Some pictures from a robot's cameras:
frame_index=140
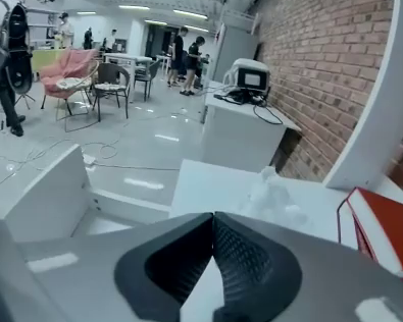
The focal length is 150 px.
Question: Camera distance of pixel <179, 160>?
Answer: approximately 1.52 metres

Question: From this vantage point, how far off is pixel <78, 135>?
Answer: approximately 1.42 metres

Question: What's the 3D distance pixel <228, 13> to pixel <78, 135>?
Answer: approximately 2.73 metres

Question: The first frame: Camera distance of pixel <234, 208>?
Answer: approximately 0.24 metres

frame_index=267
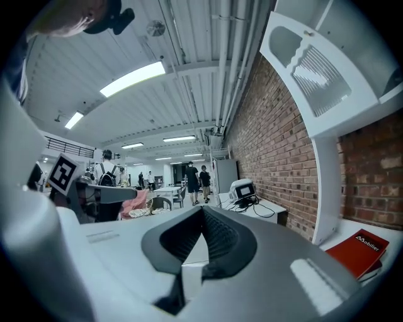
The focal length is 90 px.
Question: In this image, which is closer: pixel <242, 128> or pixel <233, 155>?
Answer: pixel <242, 128>

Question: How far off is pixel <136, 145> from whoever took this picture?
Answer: approximately 3.38 metres

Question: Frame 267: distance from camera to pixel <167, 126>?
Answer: approximately 3.01 metres

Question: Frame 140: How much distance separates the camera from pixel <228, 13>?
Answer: approximately 1.77 metres

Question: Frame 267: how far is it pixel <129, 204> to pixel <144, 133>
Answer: approximately 2.41 metres

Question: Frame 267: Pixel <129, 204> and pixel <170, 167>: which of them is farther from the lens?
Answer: pixel <170, 167>

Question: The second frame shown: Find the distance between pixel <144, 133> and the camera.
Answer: approximately 3.08 metres

